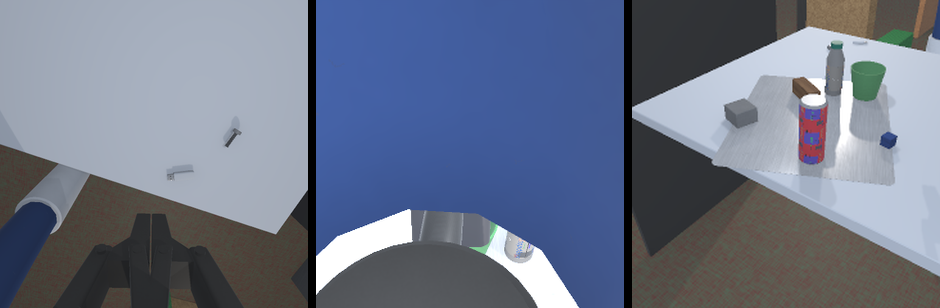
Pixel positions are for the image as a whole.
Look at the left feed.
[INFO] range to the bolt at [233, 137]: 38.2 cm.
[INFO] camera range to the plug at [181, 175]: 40.5 cm.
[INFO] farther of the spot at [230, 3] and the spot at [204, 229]: The spot at [204, 229].
[INFO] sensor-to-spot at [276, 165] distance: 41.6 cm.
[INFO] direct distance the spot at [118, 140]–the bolt at [233, 137]: 20.5 cm.
[INFO] depth at the spot at [204, 153]: 40.2 cm.
